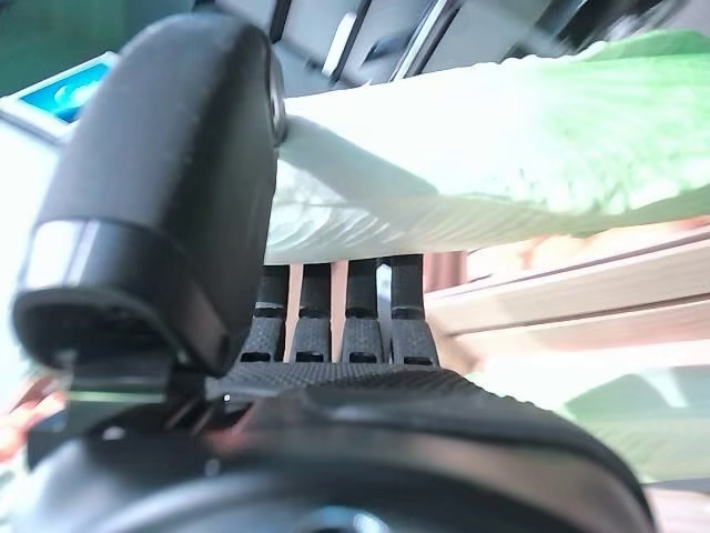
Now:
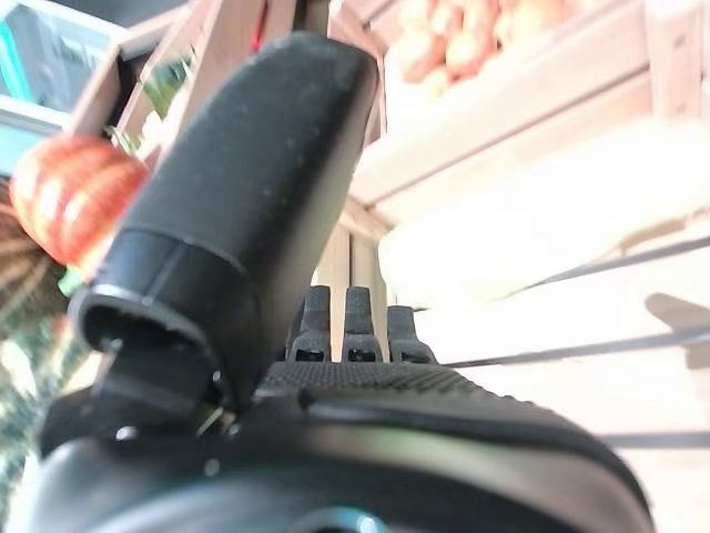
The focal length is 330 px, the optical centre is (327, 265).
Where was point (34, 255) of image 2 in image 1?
hidden
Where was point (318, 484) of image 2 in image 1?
on the gripper
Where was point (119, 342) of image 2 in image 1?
on the gripper
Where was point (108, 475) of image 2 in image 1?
on the gripper
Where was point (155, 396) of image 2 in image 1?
on the gripper
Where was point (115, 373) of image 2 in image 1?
on the gripper
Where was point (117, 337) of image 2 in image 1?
on the gripper
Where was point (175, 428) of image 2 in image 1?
on the gripper
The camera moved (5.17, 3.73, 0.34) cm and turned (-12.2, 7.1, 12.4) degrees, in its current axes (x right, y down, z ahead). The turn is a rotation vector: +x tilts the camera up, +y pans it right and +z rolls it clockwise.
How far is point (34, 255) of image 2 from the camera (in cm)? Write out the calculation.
Same point in image 1: hidden, so can't triangulate
Depth ≈ 37.3 cm
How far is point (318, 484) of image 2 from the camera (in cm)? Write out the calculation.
Same point in image 1: it moves with the camera, so can't triangulate
Depth ≈ 4.5 cm
